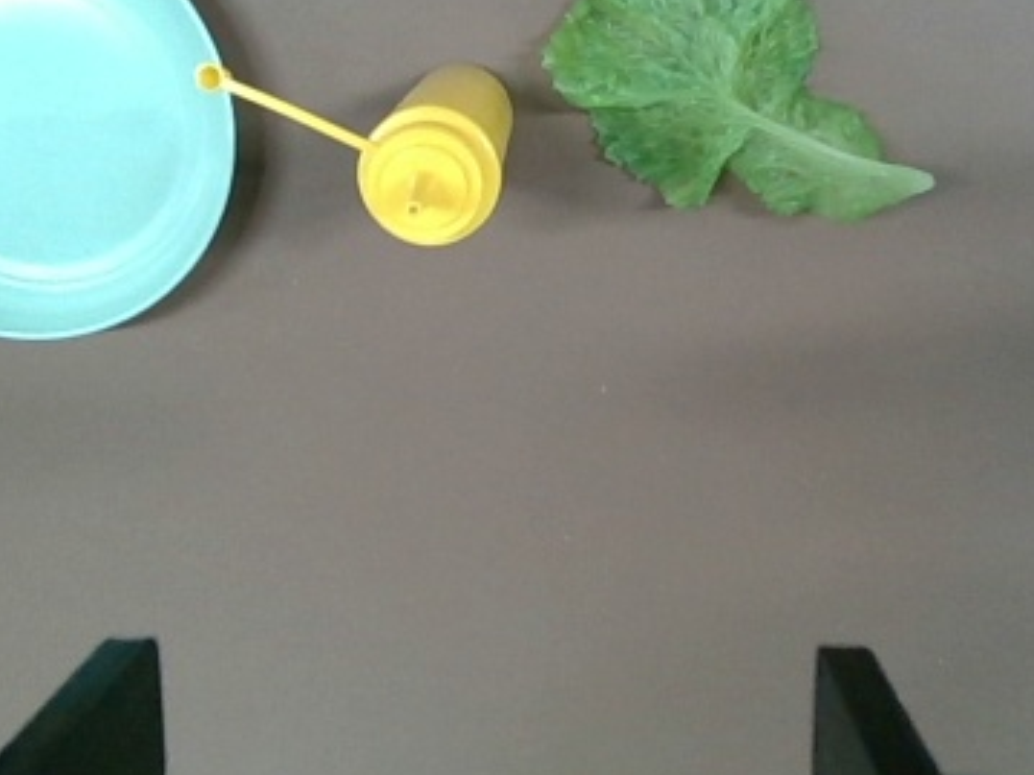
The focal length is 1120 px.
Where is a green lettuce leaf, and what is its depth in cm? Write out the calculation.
Location: (689, 44)
Endpoints: (622, 166), (817, 38)
Apparent size = sqrt((817 - 622)^2 + (166 - 38)^2) = 233 px
Real size: about 10.3 cm
Distance from the camera = focal length * real size / apparent size = 1120 * 10.3 / 233 = 49.5 cm
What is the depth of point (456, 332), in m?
0.535
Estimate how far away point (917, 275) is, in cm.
52.7
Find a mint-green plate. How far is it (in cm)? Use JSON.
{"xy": [4, 139], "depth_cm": 50.3}
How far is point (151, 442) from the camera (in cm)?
55.1
